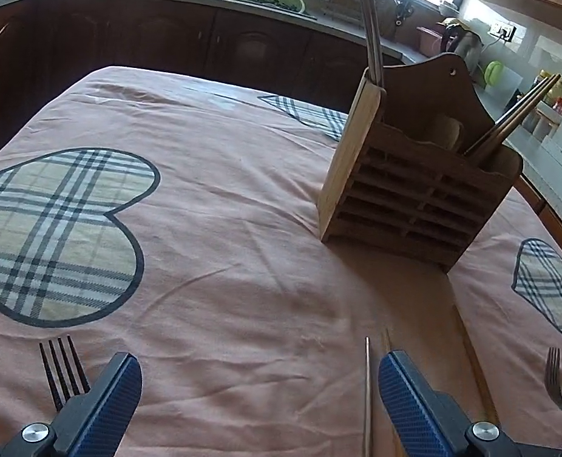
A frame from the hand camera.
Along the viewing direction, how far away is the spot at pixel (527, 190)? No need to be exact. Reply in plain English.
That's 0.67 m.
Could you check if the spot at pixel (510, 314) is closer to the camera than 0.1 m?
no
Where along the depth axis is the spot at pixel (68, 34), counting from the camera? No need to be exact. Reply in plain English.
The depth is 1.13 m.
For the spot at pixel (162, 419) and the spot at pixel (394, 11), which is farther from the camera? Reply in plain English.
The spot at pixel (394, 11) is farther.
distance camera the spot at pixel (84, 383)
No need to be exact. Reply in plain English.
Depth: 0.17 m.
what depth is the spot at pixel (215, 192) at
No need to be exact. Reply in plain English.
Looks like 0.33 m.
